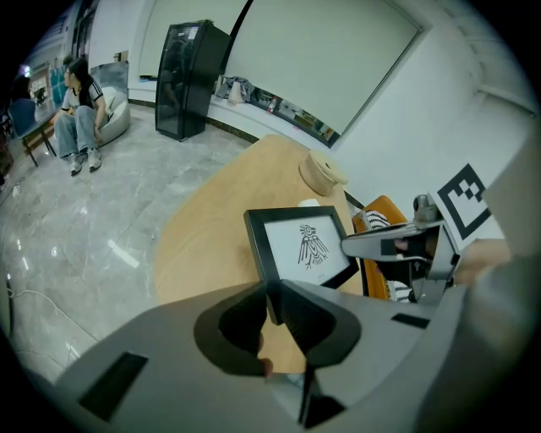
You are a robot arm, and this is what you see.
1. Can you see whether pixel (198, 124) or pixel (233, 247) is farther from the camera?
Pixel (198, 124)
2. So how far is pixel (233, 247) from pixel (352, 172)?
177.1 cm
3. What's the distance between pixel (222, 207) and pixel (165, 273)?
16.1 cm
